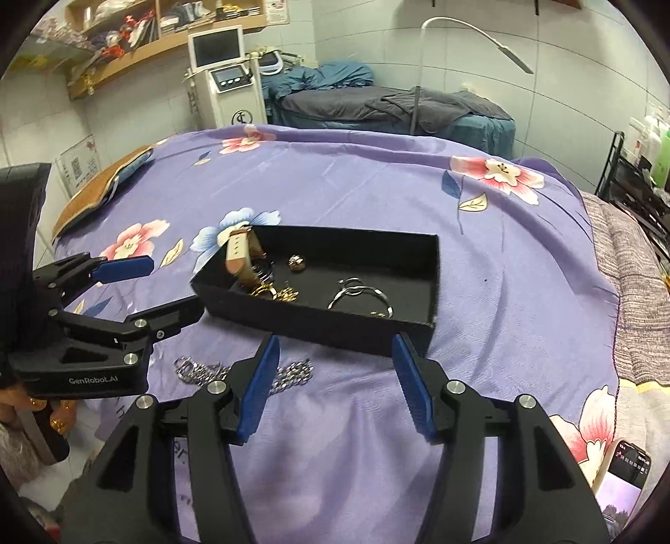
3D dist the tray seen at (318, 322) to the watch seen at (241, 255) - 0.085 metres.
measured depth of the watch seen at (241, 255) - 0.198 metres.
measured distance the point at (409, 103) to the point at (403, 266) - 0.807 metres.
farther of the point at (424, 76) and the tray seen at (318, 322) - The point at (424, 76).
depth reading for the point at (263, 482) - 0.113 metres.
